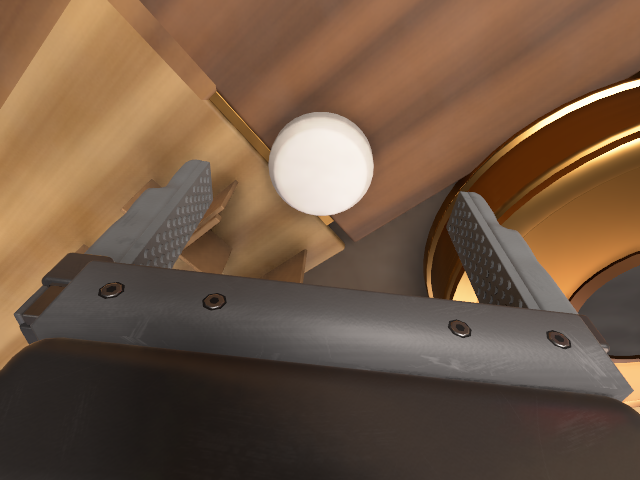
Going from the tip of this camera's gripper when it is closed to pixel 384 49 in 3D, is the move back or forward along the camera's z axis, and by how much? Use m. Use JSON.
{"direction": "forward", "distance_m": 0.039}

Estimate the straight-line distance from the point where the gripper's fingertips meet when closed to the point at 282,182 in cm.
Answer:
7.5

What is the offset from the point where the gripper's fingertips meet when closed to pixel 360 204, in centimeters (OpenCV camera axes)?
(2.4, -0.6, 9.7)

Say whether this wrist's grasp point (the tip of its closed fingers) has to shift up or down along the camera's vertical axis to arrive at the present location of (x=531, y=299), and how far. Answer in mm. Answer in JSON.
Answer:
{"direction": "down", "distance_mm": 38}

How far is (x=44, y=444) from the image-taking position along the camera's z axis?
4.7cm

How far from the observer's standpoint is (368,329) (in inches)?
2.75

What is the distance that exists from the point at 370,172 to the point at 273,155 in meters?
0.063

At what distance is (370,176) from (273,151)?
65mm

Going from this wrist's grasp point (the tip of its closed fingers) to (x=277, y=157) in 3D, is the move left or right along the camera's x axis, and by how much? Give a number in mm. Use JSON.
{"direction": "left", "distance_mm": 33}

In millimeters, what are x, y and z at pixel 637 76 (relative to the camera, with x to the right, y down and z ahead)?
(182, -94, 202)

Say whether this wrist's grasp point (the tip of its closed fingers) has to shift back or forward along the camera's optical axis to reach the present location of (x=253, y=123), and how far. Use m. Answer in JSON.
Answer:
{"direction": "forward", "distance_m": 0.067}

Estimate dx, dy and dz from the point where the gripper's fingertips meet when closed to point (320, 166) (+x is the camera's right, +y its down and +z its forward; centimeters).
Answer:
(-0.6, -2.6, 5.9)

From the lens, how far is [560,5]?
18.5cm

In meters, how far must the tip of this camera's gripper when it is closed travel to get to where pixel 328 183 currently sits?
0.068

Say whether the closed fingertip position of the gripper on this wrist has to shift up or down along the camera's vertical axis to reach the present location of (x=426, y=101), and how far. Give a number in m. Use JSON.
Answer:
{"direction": "up", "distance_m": 0.064}

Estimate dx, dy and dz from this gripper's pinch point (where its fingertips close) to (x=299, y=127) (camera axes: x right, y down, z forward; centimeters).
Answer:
(-1.8, -4.8, 5.2)

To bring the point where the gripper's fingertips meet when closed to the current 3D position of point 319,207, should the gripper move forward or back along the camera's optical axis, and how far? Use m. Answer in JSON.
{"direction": "forward", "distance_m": 0.076}

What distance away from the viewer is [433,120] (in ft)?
0.729

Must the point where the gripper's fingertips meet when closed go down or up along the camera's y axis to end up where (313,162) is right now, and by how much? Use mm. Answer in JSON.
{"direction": "up", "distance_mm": 28}

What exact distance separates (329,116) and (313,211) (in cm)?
6.2
